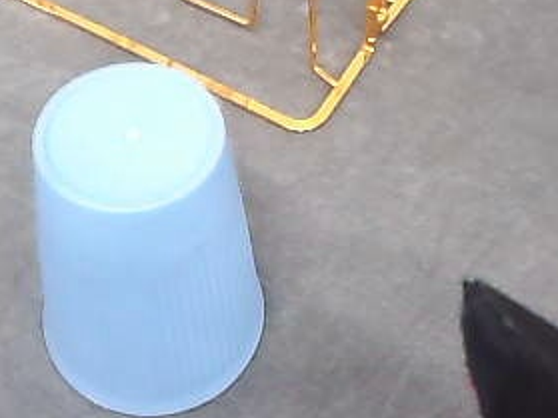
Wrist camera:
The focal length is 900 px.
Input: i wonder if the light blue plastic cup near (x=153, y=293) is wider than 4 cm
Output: yes
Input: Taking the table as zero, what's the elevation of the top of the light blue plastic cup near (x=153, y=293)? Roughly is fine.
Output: 11 cm
